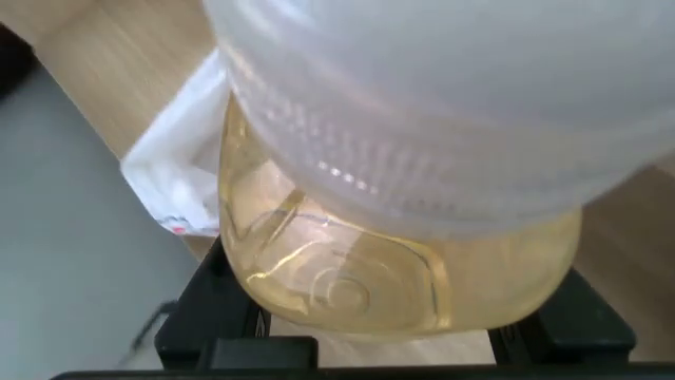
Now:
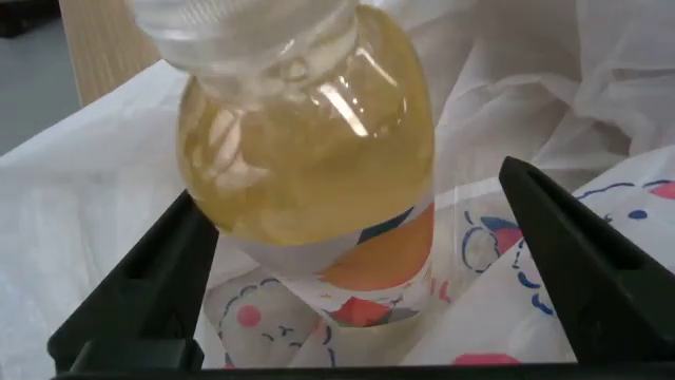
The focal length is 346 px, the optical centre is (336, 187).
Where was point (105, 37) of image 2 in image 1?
[112, 116]
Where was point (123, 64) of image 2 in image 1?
[128, 127]
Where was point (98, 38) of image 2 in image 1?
[108, 117]
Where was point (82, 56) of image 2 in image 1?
[105, 129]
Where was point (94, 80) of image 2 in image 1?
[117, 139]
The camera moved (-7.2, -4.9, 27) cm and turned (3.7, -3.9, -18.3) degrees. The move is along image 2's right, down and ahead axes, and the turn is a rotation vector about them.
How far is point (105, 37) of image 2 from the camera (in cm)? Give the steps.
Match in image 1: (112, 116)
Lens distortion: small
With the camera's turn undone = (112, 116) rotated by (-3.7, 3.9, 18.3) degrees = (175, 82)
Shift in x = 175 - 105 = 70 px
Pixels from centre = 175 - 336 = -161 px
Depth = (focal length * move right - pixels from centre * move ahead) / shift = (346 * (-7.2) - (-161) * 27) / 70 = (-2491.2 - (-4347)) / 70 = 1855.8 / 70 = 26.5 cm
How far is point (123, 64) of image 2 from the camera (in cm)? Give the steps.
Match in image 1: (128, 127)
Lens distortion: small
With the camera's turn undone = (128, 127) rotated by (-3.7, 3.9, 18.3) degrees = (185, 96)
Shift in x = 185 - 123 = 62 px
Pixels from centre = 185 - 336 = -151 px
Depth = (focal length * move right - pixels from centre * move ahead) / shift = (346 * (-7.2) - (-151) * 27) / 62 = (-2491.2 - (-4077)) / 62 = 1585.8 / 62 = 25.6 cm
